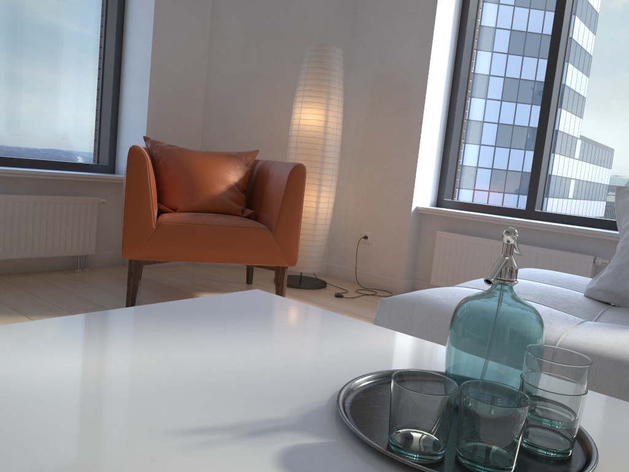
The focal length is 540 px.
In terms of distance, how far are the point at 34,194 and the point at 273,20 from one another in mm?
1951

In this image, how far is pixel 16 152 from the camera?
337cm

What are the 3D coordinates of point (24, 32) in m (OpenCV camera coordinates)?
(-1.76, -1.23, 3.30)

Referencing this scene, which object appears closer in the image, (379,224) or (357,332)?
(357,332)

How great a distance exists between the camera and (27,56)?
3.34m

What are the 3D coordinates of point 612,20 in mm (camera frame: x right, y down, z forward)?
(1774, -1283, 3247)

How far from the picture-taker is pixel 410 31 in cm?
358

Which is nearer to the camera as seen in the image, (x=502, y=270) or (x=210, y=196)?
(x=502, y=270)

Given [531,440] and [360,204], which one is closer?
[531,440]

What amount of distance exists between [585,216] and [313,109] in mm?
1805

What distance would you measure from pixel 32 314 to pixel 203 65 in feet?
6.87

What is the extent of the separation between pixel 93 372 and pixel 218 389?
0.59 feet

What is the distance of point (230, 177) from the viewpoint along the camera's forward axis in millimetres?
3031

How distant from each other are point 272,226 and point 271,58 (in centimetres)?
159

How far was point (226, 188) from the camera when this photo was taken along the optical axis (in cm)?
298

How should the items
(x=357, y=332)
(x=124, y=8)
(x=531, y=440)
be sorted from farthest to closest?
1. (x=124, y=8)
2. (x=357, y=332)
3. (x=531, y=440)

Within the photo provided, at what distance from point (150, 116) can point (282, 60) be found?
3.32ft

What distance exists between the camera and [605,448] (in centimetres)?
70

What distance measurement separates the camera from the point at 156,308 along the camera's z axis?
112 centimetres

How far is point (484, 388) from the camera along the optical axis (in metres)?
0.66

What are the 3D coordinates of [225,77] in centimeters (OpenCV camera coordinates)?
(-62, -112, 383)

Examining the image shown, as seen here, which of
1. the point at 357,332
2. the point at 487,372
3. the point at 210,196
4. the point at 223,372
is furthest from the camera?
the point at 210,196

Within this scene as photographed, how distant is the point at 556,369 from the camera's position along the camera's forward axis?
639 mm
